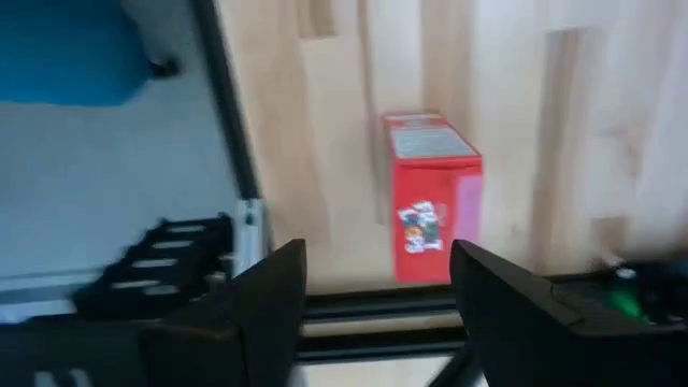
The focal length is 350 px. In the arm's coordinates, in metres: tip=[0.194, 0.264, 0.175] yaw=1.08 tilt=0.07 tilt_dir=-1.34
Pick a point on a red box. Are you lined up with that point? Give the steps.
Red box: pixel (432, 194)
Spot straight below the gripper: (372, 128)
Error right in the image ≈ 0.028 m
Error up in the image ≈ -0.006 m
Image right, in the arm's axes = (cos(yaw), sin(yaw)) = (cos(1.08), sin(1.08)) = (0.471, 0.882)
Image up, in the arm's axes = (-sin(yaw), cos(yaw)) = (-0.882, 0.471)
Move = error right × image right + error up × image up = 0.028 × (0.471, 0.882) + (-0.006) × (-0.882, 0.471) = (0.018, 0.022) m
Goal = tip + move = (0.194, 0.264) + (0.018, 0.022) = (0.212, 0.286) m
Length of the move = √(0.018² + 0.022²) = 0.028 m
Lined up (within 0.02 m)? 0.028 ≥ 0.02, so no
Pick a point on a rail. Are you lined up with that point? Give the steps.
Rail: pixel (239, 158)
Spot straight below the gripper: (372, 128)
Error right in the image ≈ -0.111 m
Error up in the image ≈ -0.026 m
Image right, in the arm's axes = (cos(yaw), sin(yaw)) = (cos(1.08), sin(1.08)) = (0.471, 0.882)
Image up, in the arm's axes = (-sin(yaw), cos(yaw)) = (-0.882, 0.471)
Move = error right × image right + error up × image up = -0.111 × (0.471, 0.882) + (-0.026) × (-0.882, 0.471) = (-0.029, -0.110) m
Goal = tip + move = (0.194, 0.264) + (-0.029, -0.110) = (0.165, 0.154) m
Length of the move = √((-0.029)² + (-0.110)²) = 0.114 m
Lined up (within 0.02 m)? 0.114 ≥ 0.02, so no
